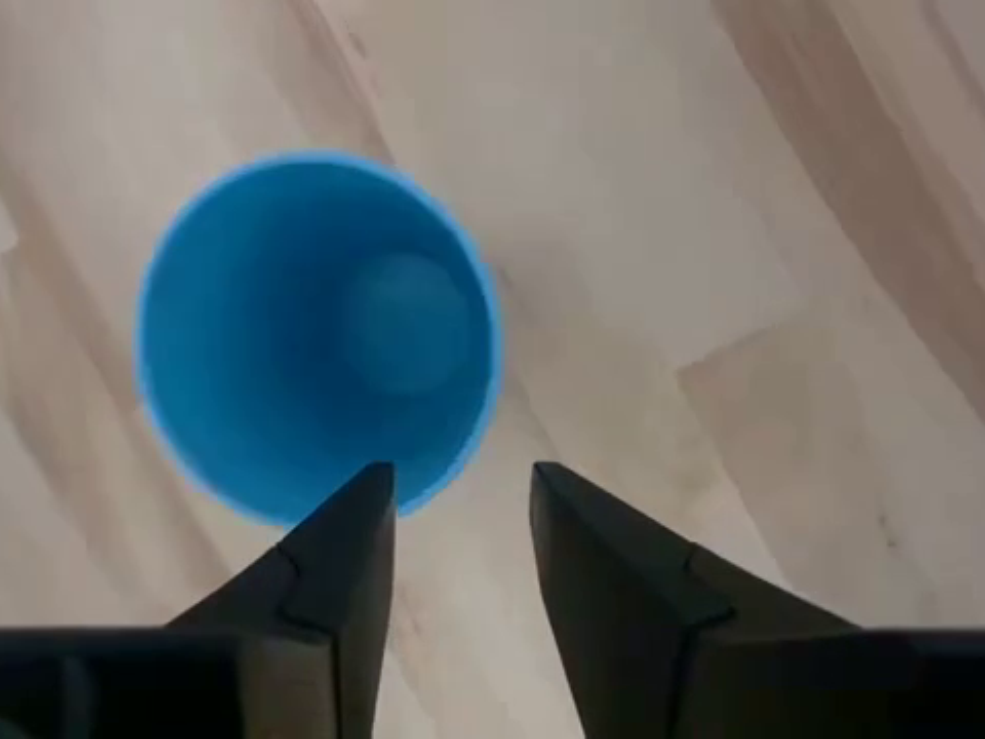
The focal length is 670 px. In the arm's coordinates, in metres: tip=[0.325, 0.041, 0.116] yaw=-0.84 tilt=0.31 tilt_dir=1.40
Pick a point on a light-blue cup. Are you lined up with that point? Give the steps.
Light-blue cup: at (321, 325)
Going straight down, the gripper lands at: (511, 385)
Error right in the image ≈ -0.063 m
Error up in the image ≈ 0.021 m
Image right, in the arm's axes = (cos(yaw), sin(yaw)) = (cos(-0.84), sin(-0.84)) = (0.667, -0.745)
Image up, in the arm's axes = (-sin(yaw), cos(yaw)) = (0.745, 0.667)
Move = error right × image right + error up × image up = -0.063 × (0.667, -0.745) + 0.021 × (0.745, 0.667) = (-0.026, 0.061) m
Goal = tip + move = (0.325, 0.041) + (-0.026, 0.061) = (0.299, 0.102) m
Length of the move = √((-0.026)² + 0.061²) = 0.066 m
Lined up (within 0.02 m)? 0.066 ≥ 0.02, so no
